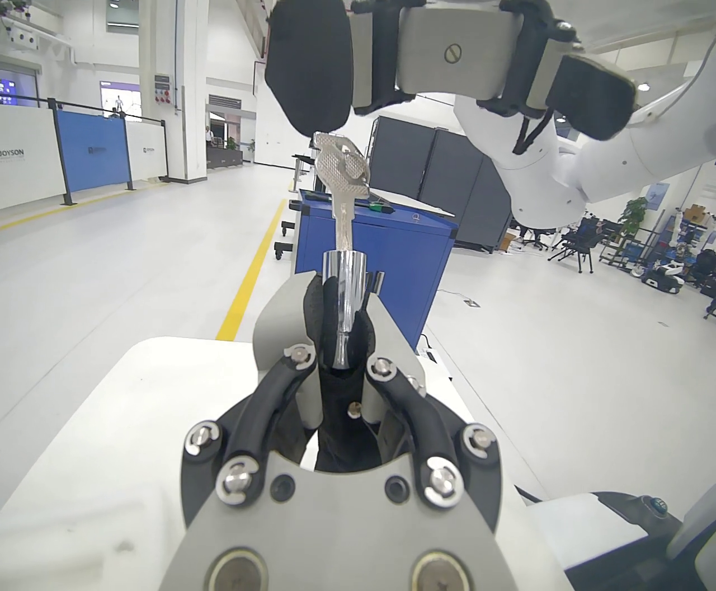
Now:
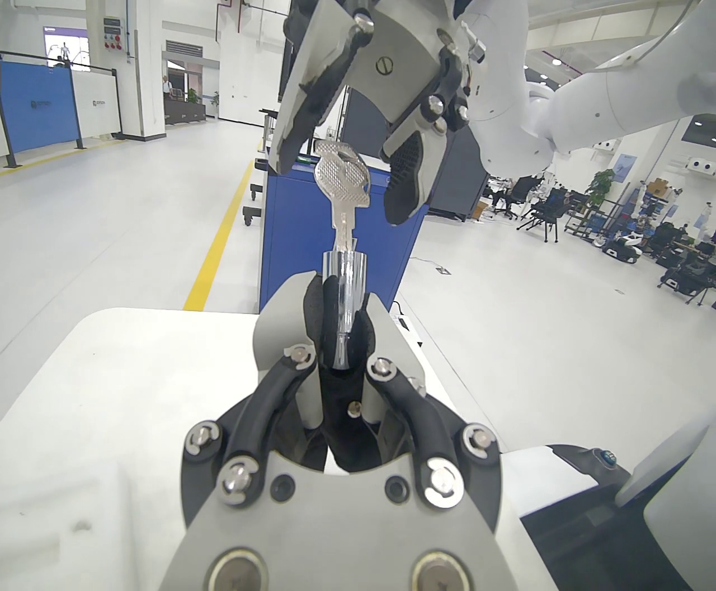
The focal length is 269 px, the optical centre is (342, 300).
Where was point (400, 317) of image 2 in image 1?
[428, 350]
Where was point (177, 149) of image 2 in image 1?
[217, 191]
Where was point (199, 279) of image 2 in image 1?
[232, 310]
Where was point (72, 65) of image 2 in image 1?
[126, 116]
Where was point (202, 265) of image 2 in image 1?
[235, 296]
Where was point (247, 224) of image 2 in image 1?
[278, 258]
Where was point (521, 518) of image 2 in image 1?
[565, 570]
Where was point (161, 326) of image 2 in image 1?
[202, 355]
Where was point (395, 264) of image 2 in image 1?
[423, 297]
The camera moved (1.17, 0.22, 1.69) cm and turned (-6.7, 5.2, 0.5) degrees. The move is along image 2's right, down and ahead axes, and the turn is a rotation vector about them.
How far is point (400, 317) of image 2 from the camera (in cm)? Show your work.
Match in image 1: (428, 350)
Lens distortion: small
With the camera's turn undone = (428, 350) rotated by (6.7, -5.2, -0.5) degrees = (401, 317)
Parallax in x = 401 - 400 = 1 px, too small to triangulate
Estimated depth ≈ 179.5 cm
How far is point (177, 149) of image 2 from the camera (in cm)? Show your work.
Match in image 1: (217, 191)
Lens distortion: small
With the camera's turn undone = (217, 191) rotated by (6.7, -5.2, -0.5) degrees = (176, 147)
Parallax in y = 147 - 149 = -2 px, too small to triangulate
Estimated depth ≈ 464.7 cm
